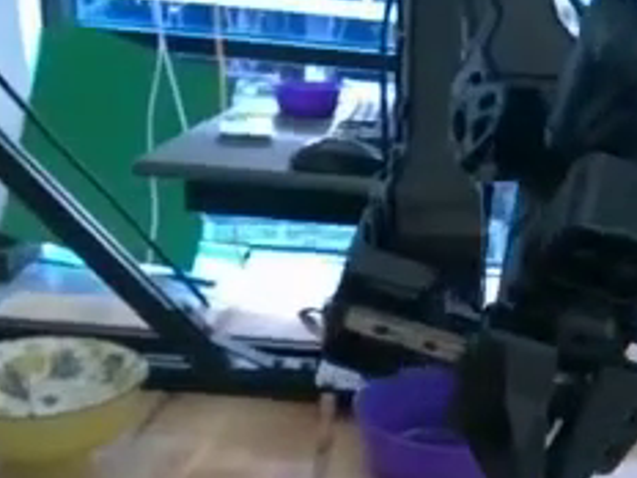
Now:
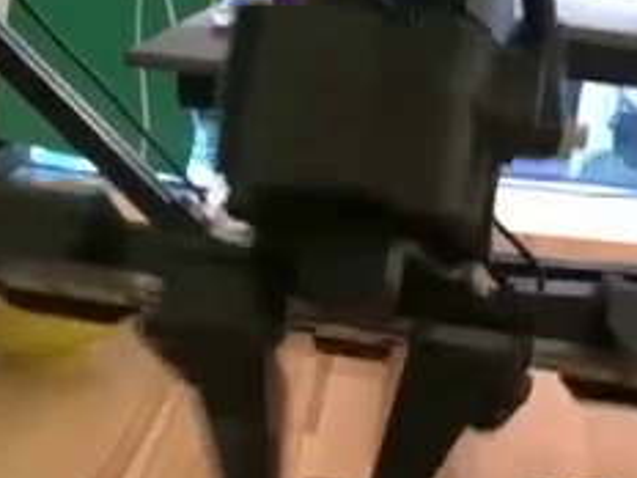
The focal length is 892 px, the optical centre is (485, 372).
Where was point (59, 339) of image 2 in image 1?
[60, 447]
